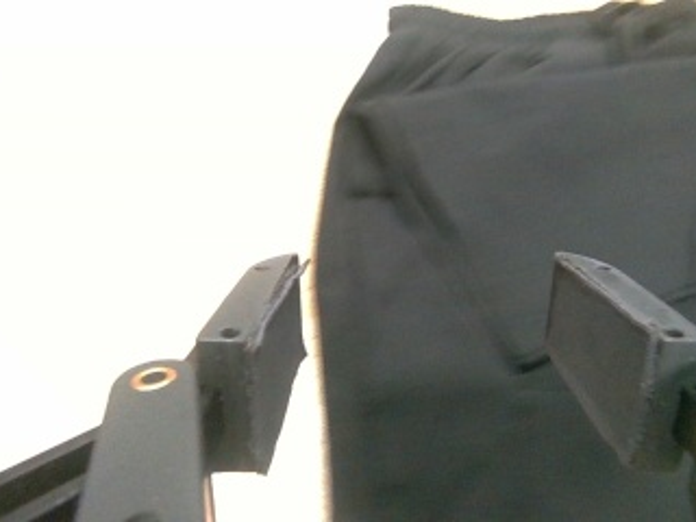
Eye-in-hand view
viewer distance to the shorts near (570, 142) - 24.3 centimetres
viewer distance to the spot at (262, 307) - 8.1 centimetres
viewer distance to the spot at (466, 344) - 17.9 centimetres
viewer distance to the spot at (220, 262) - 19.2 centimetres
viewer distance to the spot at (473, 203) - 21.8 centimetres
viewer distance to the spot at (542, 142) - 24.2 centimetres
